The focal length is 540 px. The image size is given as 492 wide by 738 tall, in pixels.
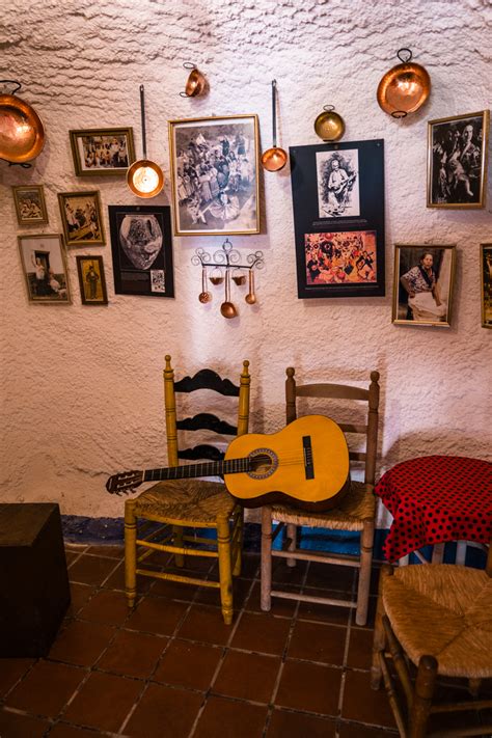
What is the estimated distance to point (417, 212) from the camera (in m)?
2.50

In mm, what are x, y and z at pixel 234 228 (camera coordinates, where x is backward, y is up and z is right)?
(-2658, 690, -59)

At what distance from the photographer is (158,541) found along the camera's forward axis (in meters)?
3.13

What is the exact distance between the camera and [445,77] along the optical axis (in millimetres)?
2318

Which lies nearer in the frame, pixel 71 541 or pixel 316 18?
pixel 316 18

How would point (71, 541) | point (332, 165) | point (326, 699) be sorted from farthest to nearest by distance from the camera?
point (71, 541) → point (332, 165) → point (326, 699)

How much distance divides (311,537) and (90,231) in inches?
80.2

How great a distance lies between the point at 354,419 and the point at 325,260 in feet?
2.75

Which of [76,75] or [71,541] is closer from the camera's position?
[76,75]

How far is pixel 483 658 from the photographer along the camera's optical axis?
157cm

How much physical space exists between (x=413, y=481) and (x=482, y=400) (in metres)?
0.62

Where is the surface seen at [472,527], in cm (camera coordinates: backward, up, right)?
(-205, -60, 86)

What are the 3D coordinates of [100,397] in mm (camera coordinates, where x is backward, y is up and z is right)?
(-3117, -162, -842)

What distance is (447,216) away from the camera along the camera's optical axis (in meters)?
2.46

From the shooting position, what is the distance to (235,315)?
2793 mm

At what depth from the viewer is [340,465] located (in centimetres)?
239

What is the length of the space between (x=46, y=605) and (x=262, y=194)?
2.13 metres

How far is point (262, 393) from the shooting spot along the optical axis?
2.91m

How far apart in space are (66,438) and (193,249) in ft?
4.50

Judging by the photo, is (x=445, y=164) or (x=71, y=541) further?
(x=71, y=541)

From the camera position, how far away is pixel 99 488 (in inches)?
128

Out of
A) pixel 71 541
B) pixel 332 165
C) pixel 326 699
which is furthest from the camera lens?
pixel 71 541

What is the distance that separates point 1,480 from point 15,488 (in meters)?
0.10
